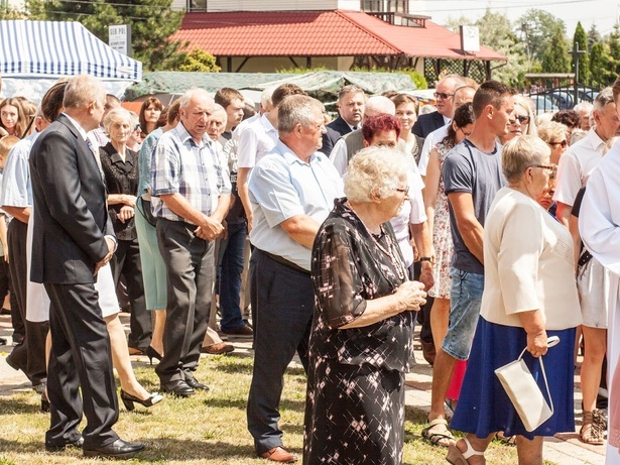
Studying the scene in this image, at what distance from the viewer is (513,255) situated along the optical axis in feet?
18.0

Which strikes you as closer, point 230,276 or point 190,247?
point 190,247

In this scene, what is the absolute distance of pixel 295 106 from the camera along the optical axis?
6.14m

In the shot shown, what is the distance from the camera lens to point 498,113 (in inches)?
259

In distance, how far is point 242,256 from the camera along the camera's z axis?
10.8 meters

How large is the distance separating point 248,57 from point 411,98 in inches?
1824

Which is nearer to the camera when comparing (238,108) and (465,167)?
(465,167)

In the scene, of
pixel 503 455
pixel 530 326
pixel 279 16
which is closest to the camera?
pixel 530 326

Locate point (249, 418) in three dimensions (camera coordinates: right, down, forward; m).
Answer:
(-0.36, 1.10, 6.37)

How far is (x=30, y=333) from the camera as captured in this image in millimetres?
7511

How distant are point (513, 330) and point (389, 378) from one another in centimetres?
123

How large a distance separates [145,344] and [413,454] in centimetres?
382

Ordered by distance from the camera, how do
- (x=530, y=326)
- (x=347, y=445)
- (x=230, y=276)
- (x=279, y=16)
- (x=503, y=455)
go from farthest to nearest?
1. (x=279, y=16)
2. (x=230, y=276)
3. (x=503, y=455)
4. (x=530, y=326)
5. (x=347, y=445)

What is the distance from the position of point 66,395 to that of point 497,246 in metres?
2.78

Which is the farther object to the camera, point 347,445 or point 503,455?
point 503,455

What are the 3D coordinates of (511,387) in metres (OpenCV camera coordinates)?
(1.00, 0.77, 5.29)

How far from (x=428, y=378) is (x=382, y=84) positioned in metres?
22.5

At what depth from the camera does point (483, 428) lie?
5.69 meters

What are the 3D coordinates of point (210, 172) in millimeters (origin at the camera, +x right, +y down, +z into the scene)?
(-750, -447, 8107)

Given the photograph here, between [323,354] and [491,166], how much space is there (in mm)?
2477

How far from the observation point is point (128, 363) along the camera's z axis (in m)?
7.13

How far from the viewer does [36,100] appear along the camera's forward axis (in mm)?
20667

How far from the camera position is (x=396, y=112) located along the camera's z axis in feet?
30.8
